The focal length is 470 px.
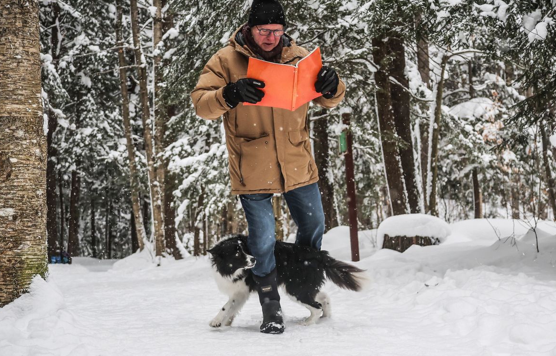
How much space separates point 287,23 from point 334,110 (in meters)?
2.47

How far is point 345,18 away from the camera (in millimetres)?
8626

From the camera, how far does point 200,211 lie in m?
13.2

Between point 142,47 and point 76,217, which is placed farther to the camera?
point 76,217

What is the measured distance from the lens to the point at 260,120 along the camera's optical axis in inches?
140

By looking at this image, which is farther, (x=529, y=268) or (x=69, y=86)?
(x=69, y=86)

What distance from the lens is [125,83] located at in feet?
47.0

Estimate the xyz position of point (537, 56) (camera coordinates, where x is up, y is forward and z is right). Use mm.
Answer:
(1401, 5227, 2995)

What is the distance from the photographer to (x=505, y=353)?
9.21ft

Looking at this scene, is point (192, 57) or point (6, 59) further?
point (192, 57)

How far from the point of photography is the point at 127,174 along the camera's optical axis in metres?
17.8

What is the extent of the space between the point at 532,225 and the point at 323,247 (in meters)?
4.01

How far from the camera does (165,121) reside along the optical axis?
45.2ft

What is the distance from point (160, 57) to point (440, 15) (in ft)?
28.7

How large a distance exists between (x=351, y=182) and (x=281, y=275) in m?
3.50

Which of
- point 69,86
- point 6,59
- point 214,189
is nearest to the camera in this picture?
point 6,59

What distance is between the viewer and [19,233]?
12.1ft

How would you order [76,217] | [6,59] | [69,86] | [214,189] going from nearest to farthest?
[6,59] < [214,189] < [69,86] < [76,217]

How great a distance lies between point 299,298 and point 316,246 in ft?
1.49

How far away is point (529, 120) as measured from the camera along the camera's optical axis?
562 centimetres

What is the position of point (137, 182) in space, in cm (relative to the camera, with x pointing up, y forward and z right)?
(-13, 1396, -413)

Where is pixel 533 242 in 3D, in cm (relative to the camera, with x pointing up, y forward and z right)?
(-85, 595, 333)

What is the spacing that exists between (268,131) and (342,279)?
4.73 ft
